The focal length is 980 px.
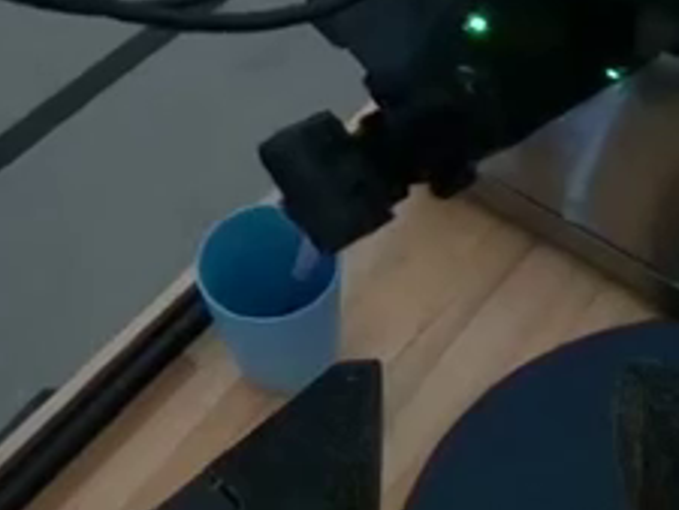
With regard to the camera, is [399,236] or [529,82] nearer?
[529,82]

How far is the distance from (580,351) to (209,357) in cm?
23.0

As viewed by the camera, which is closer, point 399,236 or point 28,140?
point 399,236

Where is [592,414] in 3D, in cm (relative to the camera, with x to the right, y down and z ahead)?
(15.2, 9.5, 57.2)

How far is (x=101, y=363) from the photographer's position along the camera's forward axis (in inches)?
23.74

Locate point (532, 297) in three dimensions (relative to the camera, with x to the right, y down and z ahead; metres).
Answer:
(0.127, 0.027, 0.629)

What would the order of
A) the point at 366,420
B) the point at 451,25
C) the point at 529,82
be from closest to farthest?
the point at 366,420 → the point at 451,25 → the point at 529,82

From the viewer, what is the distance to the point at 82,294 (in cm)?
167.5

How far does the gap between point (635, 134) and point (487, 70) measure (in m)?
0.21

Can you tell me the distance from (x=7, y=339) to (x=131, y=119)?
52.2 cm

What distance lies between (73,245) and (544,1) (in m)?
1.50

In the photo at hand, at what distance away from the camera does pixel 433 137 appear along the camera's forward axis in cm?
41.9

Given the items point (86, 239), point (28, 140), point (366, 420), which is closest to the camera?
point (366, 420)

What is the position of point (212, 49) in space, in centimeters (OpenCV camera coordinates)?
(-25.9, -42.8, 206.2)

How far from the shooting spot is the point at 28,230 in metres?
1.78

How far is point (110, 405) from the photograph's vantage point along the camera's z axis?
1.928 ft

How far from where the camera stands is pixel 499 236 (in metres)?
0.66

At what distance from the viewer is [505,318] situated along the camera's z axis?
621 mm

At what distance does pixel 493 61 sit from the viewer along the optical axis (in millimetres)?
354

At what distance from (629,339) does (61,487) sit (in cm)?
34.9

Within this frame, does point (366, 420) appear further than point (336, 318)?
No

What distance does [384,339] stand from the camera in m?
0.62
